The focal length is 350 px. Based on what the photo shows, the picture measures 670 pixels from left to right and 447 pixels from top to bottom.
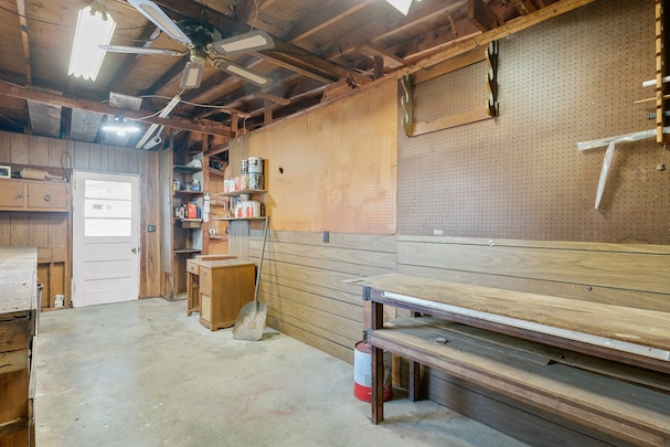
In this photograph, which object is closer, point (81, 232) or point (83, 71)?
point (83, 71)

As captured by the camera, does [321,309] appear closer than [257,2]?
No

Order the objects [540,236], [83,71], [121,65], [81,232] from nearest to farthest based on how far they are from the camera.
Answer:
[540,236]
[83,71]
[121,65]
[81,232]

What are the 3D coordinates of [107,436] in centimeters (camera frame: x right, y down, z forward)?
(-134, 125, 205)

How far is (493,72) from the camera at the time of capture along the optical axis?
2.12 m

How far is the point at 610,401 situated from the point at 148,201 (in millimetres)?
6342

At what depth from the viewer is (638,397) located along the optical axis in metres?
1.27

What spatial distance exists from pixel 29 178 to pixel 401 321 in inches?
217

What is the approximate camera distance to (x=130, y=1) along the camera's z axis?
5.82 ft

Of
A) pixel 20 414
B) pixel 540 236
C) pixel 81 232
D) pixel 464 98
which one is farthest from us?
pixel 81 232

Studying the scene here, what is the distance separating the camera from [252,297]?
4.30 m

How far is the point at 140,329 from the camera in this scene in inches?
162

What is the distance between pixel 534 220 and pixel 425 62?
133cm

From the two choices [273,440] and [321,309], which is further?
[321,309]

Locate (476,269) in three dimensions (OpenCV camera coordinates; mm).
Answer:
(882, 290, 2156)

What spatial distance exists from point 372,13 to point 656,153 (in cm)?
207

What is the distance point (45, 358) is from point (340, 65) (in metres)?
3.84

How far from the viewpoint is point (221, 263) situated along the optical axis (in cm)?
427

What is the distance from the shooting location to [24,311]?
1138 millimetres

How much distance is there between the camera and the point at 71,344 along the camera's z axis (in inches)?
141

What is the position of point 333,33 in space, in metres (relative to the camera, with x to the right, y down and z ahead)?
(-0.01, -1.59, 2.94)

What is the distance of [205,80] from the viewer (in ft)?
12.8

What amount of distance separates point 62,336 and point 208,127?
300 centimetres
